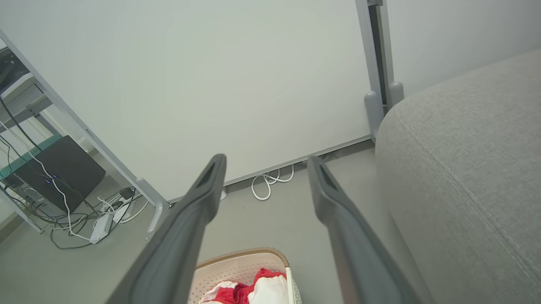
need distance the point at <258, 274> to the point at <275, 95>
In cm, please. Estimated: 51.8 centimetres.
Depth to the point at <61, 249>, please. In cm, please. It's about 114.7 centimetres away.
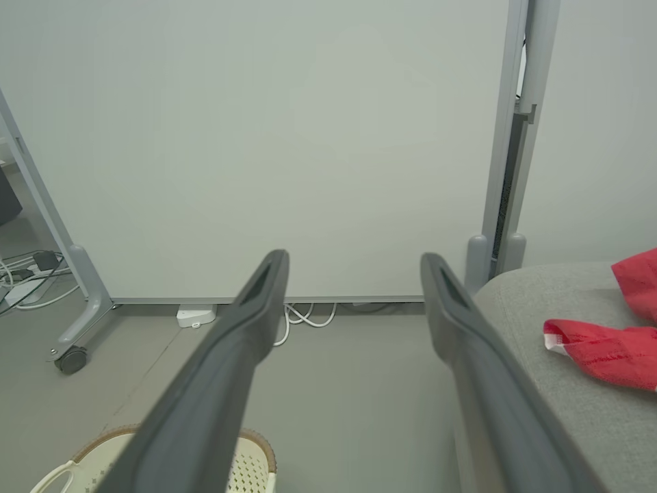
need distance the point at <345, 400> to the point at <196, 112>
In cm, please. Estimated: 63.3 centimetres.
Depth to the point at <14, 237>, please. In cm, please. It's about 153.4 centimetres away.
